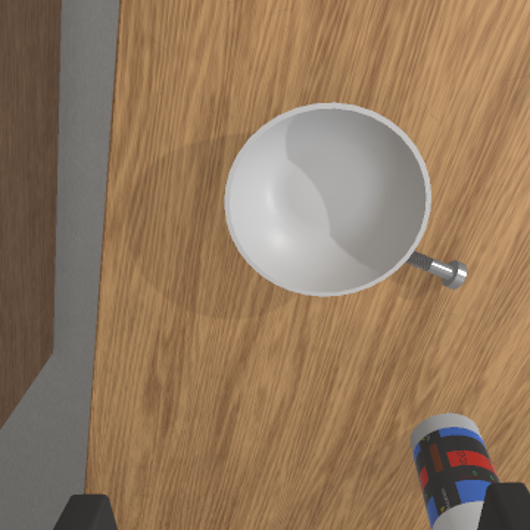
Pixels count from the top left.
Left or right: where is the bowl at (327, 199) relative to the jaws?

right

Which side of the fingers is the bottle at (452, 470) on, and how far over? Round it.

11 cm right

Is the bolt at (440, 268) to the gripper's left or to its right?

right

